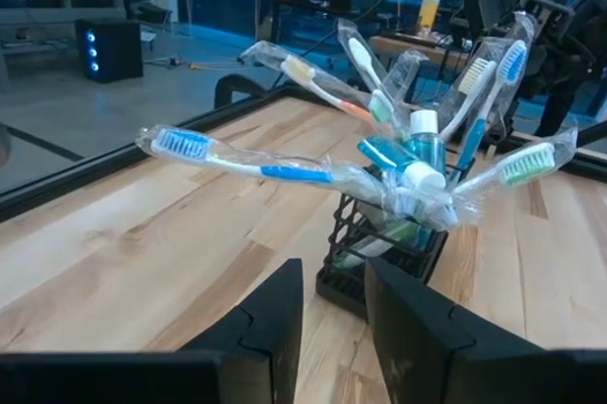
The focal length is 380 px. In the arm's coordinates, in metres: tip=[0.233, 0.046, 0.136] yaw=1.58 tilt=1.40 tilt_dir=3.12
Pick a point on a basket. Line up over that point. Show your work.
Basket: at (341, 290)
Where the gripper would land: below the image
Offset right in the image ≈ 0.039 m
Offset up in the image ≈ 0.137 m
Image right, in the arm's axes = (cos(yaw), sin(yaw)) = (cos(1.58), sin(1.58)) = (-0.009, 1.000)
Image up, in the arm's axes = (-sin(yaw), cos(yaw)) = (-1.000, -0.009)
Move = offset right × image right + offset up × image up = 0.039 × (-0.009, 1.000) + 0.137 × (-1.000, -0.009) = (-0.137, 0.038) m
New position = tip + move = (0.233, 0.046) + (-0.137, 0.038) = (0.096, 0.084) m
Length of the move = √((-0.137)² + 0.038²) = 0.142 m
Lined up before the move (within 0.02 m)? 0.142 ≥ 0.02, so no
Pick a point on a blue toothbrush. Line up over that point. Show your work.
Blue toothbrush: at (512, 62)
Where the gripper would land: below the image
Offset right in the image ≈ 0.150 m
Offset up in the image ≈ 0.223 m
Image right, in the arm's axes = (cos(yaw), sin(yaw)) = (cos(1.58), sin(1.58)) = (-0.009, 1.000)
Image up, in the arm's axes = (-sin(yaw), cos(yaw)) = (-1.000, -0.009)
Move = offset right × image right + offset up × image up = 0.150 × (-0.009, 1.000) + 0.223 × (-1.000, -0.009) = (-0.224, 0.148) m
New position = tip + move = (0.233, 0.046) + (-0.224, 0.148) = (0.009, 0.194) m
Length of the move = √((-0.224)² + 0.148²) = 0.268 m
Lined up before the move (within 0.02 m)? 0.268 ≥ 0.02, so no
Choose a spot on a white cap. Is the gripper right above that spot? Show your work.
White cap: at (422, 178)
Where the gripper would land: below the image
Offset right in the image ≈ 0.060 m
Offset up in the image ≈ 0.104 m
Image right, in the arm's axes = (cos(yaw), sin(yaw)) = (cos(1.58), sin(1.58)) = (-0.009, 1.000)
Image up, in the arm's axes = (-sin(yaw), cos(yaw)) = (-1.000, -0.009)
Move = offset right × image right + offset up × image up = 0.060 × (-0.009, 1.000) + 0.104 × (-1.000, -0.009) = (-0.105, 0.059) m
New position = tip + move = (0.233, 0.046) + (-0.105, 0.059) = (0.128, 0.105) m
Length of the move = √((-0.105)² + 0.059²) = 0.120 m
Lined up (within 0.02 m)? 0.120 ≥ 0.02, so no
